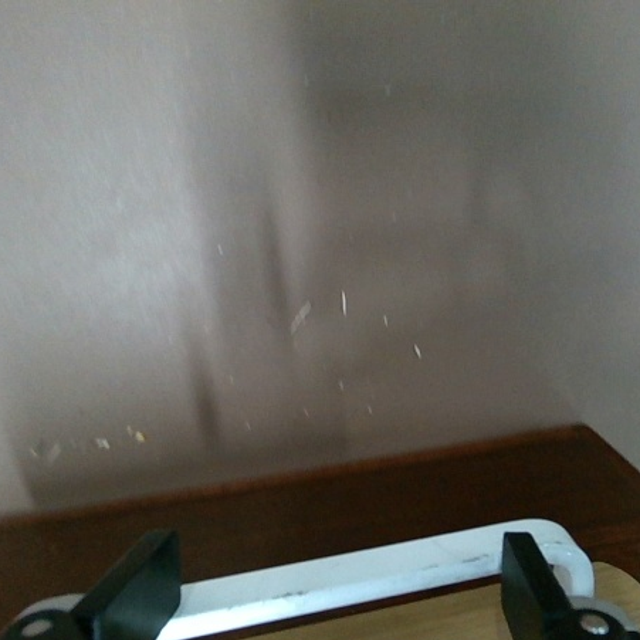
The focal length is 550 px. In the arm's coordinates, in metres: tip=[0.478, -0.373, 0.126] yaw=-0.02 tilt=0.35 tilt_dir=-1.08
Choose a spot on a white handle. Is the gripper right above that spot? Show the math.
White handle: pixel (359, 579)
Going straight down, the gripper lands at: (311, 370)
Gap right in the image ≈ 0.005 m
Gap up in the image ≈ -0.013 m
Image right, in the arm's axes = (cos(yaw), sin(yaw)) = (cos(-0.02), sin(-0.02)) = (1.000, -0.020)
Image up, in the arm's axes = (-sin(yaw), cos(yaw)) = (0.020, 1.000)
Move = gap right × image right + gap up × image up = 0.005 × (1.000, -0.020) + (-0.013) × (0.020, 1.000) = (0.005, -0.013) m
New position = tip + move = (0.478, -0.373) + (0.005, -0.013) = (0.483, -0.386) m
Distance to move = √(0.005² + (-0.013)²) = 0.014 m
Lined up (within 0.02 m)? 0.014 < 0.02, so yes
